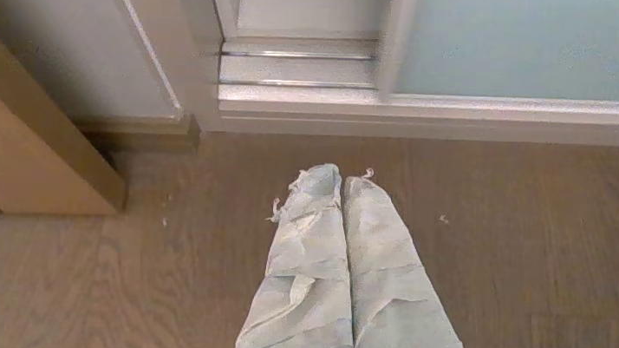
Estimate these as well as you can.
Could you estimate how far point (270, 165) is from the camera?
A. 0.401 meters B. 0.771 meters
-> B
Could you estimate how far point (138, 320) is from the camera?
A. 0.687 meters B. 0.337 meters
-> A
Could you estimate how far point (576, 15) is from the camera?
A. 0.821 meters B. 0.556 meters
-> B
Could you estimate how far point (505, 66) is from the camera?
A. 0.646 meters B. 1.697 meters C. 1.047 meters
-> A
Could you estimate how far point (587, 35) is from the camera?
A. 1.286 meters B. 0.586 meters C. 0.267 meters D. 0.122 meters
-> B
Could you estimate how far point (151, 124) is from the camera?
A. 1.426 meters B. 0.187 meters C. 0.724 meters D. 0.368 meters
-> C
